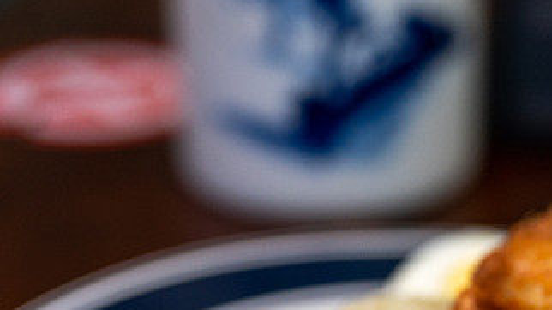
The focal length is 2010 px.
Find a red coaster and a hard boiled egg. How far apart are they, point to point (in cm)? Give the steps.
Red coaster: at (79, 93), depth ~ 74.0 cm
Hard boiled egg: at (443, 264), depth ~ 53.3 cm
Difference in the image plane ~ 14.9 cm
Depth difference = 74.0 - 53.3 = 20.7 cm
Distance = sqrt(difference in the image plane**2 + depth difference**2) = sqrt(14.9**2 + 20.7**2) = 25.5 cm
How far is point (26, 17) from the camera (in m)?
0.81
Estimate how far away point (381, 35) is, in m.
0.58
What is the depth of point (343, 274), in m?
0.54
